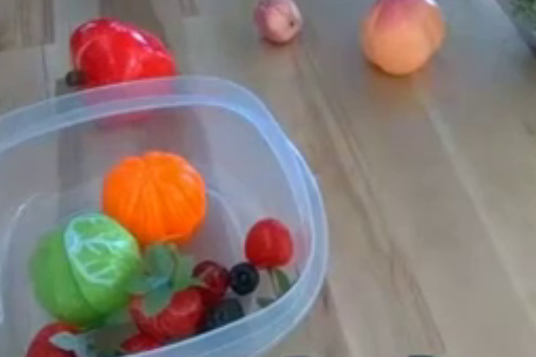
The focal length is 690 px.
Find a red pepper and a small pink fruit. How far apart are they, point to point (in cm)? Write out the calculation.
Red pepper: pixel (117, 53), depth ≈ 38.9 cm
Small pink fruit: pixel (277, 15), depth ≈ 45.3 cm
Difference across the image ≈ 9.9 cm
Depth difference = 45.3 - 38.9 = 6.4 cm
Distance = sqrt(difference across the image^2 + depth difference^2) = sqrt(9.9^2 + 6.4^2) = 11.8 cm
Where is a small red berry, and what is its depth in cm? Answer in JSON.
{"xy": [269, 235], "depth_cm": 33.3}
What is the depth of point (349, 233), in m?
0.368
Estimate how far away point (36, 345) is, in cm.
30.4
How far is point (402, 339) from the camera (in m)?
0.328
